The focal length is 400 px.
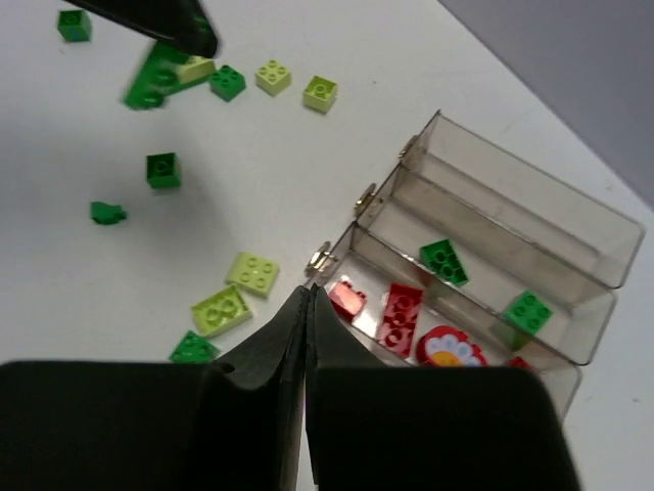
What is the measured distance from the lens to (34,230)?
1.376 ft

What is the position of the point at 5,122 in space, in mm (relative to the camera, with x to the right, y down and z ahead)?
(-385, -154, 474)

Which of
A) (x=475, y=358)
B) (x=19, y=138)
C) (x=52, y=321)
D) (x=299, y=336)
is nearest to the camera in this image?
(x=299, y=336)

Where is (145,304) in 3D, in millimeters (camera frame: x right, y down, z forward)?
(-179, 52, 392)

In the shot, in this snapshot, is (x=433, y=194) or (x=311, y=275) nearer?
(x=311, y=275)

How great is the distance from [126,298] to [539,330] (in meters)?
0.41

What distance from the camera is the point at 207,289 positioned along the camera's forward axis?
39.9cm

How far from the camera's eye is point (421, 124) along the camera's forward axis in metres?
0.48

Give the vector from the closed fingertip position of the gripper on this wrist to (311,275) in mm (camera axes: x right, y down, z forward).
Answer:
(-9, 6, 218)

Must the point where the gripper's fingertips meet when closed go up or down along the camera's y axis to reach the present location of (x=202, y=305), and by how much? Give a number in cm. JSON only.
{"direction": "down", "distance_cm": 3.4}

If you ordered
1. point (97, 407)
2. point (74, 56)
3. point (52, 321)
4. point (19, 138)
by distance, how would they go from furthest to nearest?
point (74, 56)
point (19, 138)
point (52, 321)
point (97, 407)

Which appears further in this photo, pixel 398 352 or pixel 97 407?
pixel 398 352

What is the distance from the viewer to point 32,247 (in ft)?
1.35

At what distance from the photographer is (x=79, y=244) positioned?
1.359 ft

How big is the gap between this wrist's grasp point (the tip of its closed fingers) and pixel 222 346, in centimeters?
25.5

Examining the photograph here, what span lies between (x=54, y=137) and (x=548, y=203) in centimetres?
56.1

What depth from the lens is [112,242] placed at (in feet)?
1.36

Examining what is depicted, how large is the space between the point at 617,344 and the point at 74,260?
55.1 centimetres

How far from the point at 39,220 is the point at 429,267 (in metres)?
0.41

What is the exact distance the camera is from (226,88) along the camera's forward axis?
1.562ft

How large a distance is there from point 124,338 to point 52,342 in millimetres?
67

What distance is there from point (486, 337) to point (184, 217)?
13.02 inches

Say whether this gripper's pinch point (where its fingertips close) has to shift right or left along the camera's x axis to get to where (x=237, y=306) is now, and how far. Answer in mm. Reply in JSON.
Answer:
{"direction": "left", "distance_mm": 78}

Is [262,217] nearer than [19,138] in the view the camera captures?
Yes

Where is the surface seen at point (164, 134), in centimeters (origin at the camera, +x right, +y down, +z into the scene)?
(-19.3, -13.8, 47.0)

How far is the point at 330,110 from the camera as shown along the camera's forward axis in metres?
0.49

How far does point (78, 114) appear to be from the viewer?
18.89 inches
